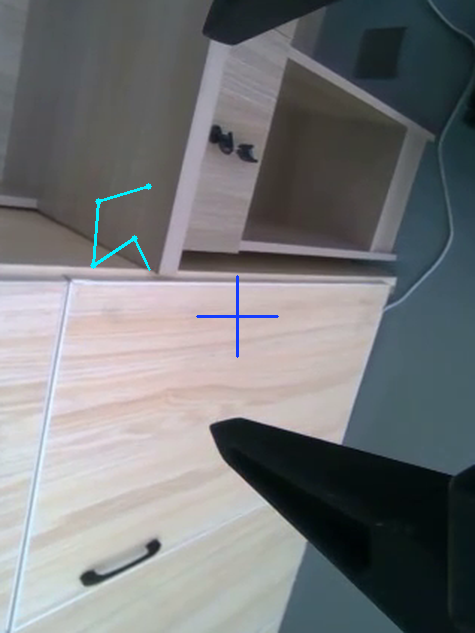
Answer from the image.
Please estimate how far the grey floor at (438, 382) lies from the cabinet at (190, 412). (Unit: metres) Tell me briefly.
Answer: Just about 0.62 m.
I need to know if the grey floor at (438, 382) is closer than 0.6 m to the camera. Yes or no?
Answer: no
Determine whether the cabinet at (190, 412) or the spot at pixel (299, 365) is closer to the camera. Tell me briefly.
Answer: I'd say the cabinet at (190, 412).
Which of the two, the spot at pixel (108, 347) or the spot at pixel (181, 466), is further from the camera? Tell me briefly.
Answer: That's the spot at pixel (181, 466).
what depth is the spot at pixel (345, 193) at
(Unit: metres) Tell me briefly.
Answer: 1.06 m or so.
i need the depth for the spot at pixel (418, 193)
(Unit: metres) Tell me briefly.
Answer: 1.07 m, roughly.
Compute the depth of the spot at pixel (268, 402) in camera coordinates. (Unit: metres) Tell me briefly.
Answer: It's 0.88 m away.
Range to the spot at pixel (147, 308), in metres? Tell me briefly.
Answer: Approximately 0.59 m.
